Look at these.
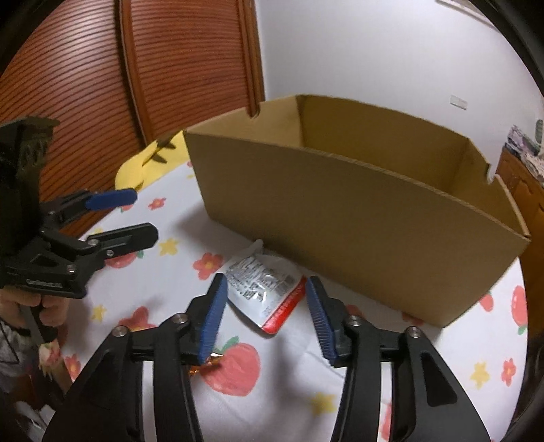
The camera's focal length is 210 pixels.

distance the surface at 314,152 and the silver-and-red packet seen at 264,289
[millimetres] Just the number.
111

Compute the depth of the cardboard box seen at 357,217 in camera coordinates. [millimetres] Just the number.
125

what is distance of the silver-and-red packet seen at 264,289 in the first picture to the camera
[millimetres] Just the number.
165

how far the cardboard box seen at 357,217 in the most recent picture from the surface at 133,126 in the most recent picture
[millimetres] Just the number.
847

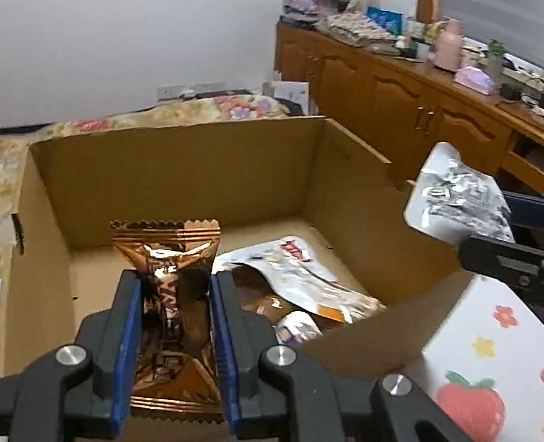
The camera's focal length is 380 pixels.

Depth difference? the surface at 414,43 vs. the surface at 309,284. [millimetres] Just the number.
1359

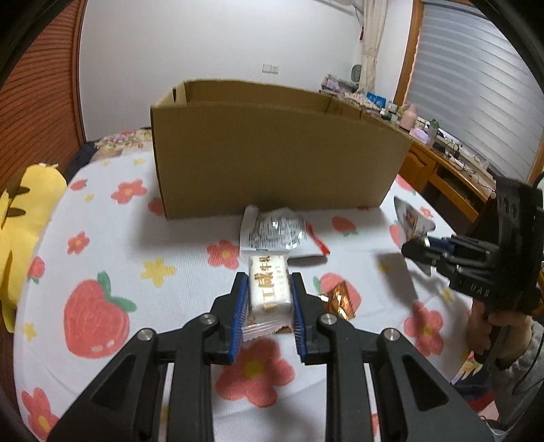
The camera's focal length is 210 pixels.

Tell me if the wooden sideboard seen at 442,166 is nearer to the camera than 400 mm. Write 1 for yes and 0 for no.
0

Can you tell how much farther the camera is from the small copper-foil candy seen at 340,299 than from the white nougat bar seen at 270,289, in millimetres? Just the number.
42

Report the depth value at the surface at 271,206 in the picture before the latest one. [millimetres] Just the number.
432

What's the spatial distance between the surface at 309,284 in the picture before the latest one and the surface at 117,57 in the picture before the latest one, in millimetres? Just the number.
1888

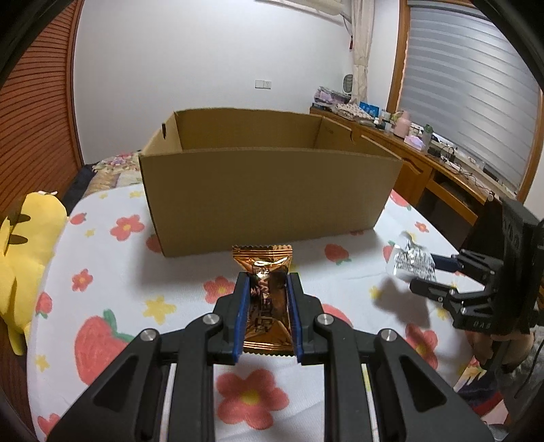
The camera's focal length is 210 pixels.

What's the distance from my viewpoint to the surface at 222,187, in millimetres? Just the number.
180

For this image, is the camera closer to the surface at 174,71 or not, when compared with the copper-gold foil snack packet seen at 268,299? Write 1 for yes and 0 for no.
0

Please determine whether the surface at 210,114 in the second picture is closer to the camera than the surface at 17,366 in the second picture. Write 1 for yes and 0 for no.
0

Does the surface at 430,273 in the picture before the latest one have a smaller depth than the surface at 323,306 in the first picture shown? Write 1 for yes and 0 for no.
0

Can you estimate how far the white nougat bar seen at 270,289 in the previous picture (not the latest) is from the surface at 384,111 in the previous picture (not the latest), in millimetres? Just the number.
2006

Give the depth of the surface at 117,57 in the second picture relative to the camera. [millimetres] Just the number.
1749

